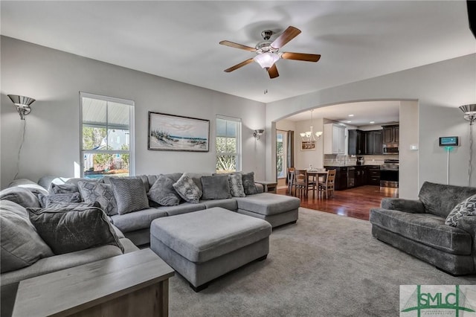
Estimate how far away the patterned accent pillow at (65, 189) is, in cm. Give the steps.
Edge pixels: (49, 188), (78, 187)
True size ~ 35.6 cm
Size in the image = sqrt((78 - 49)**2 + (188 - 187)**2) = 29 px
Focal length ~ 210 px
Distance = focal length * true size / size in the image = 210 * 35.6 / 29 = 257.8 cm
